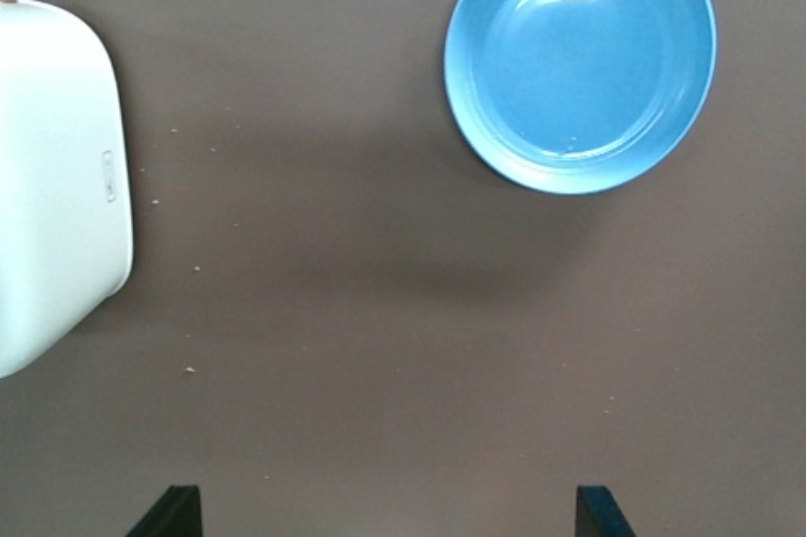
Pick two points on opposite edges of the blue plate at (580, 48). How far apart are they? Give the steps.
True span: about 19.6 cm
Edges: (446, 52), (715, 52)
Apparent span = 715 - 446 = 269 px
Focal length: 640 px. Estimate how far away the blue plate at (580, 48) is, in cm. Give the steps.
Depth = focal length * true span / apparent span = 640 * 19.6 / 269 = 46.6 cm
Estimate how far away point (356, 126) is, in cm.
49.9
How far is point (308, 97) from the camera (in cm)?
49.1
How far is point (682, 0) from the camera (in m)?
0.456
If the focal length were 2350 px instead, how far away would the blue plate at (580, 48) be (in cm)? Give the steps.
Depth = focal length * true span / apparent span = 2350 * 19.6 / 269 = 171.2 cm
